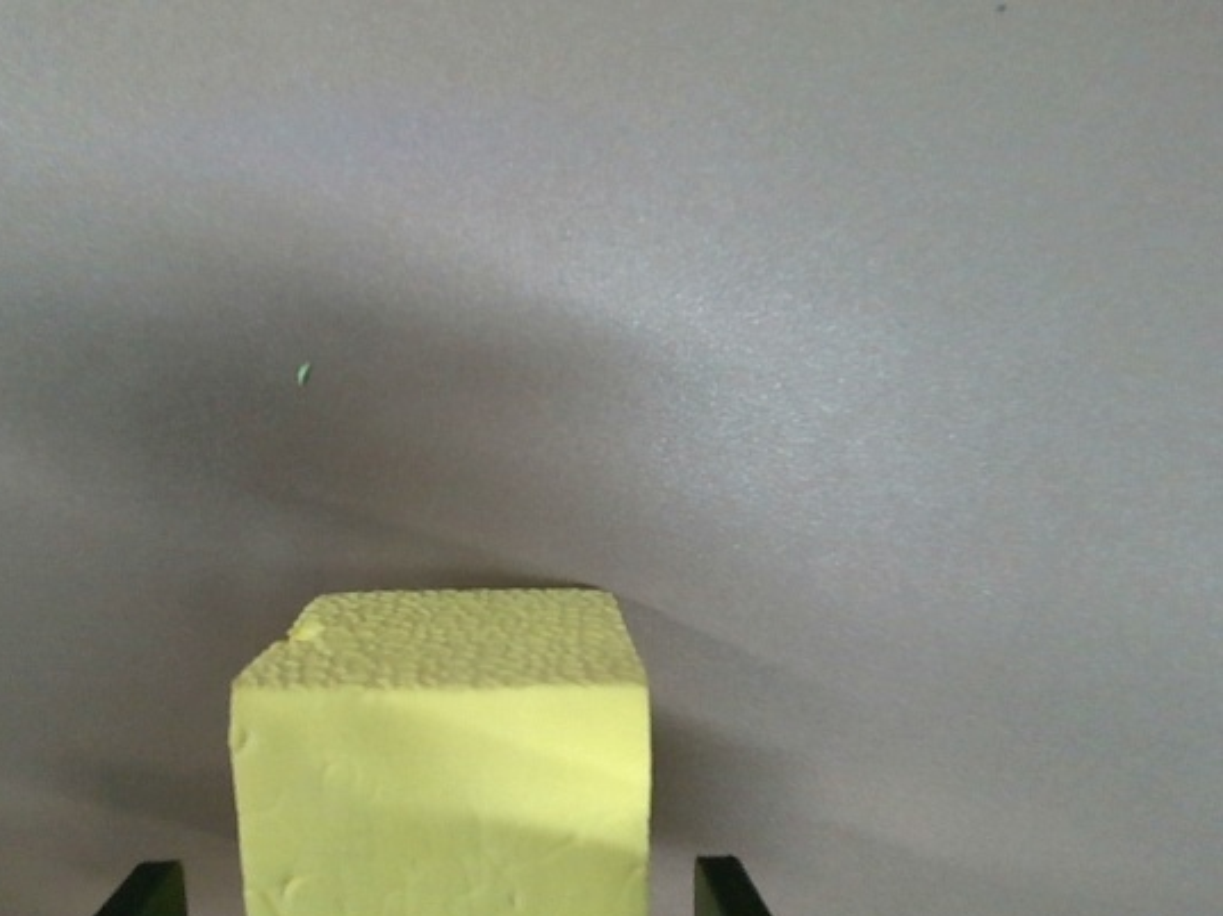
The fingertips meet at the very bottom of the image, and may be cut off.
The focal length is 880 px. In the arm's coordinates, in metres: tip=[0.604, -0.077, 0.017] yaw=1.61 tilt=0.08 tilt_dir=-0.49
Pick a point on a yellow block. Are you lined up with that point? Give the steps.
Yellow block: pixel (445, 830)
Going straight down, the gripper lands at: (441, 871)
Error right in the picture ≈ 0.005 m
Error up in the picture ≈ 0.029 m
Picture right, in the arm's axes = (cos(yaw), sin(yaw)) = (cos(1.61), sin(1.61)) = (-0.039, 0.999)
Picture up, in the arm's axes = (-sin(yaw), cos(yaw)) = (-0.999, -0.039)
Move = error right × picture right + error up × picture up = 0.005 × (-0.039, 0.999) + 0.029 × (-0.999, -0.039) = (-0.029, 0.004) m
Goal = tip + move = (0.604, -0.077) + (-0.029, 0.004) = (0.575, -0.073) m
Distance to move = √((-0.029)² + 0.004²) = 0.029 m
Lined up (within 0.02 m)? 0.029 ≥ 0.02, so no
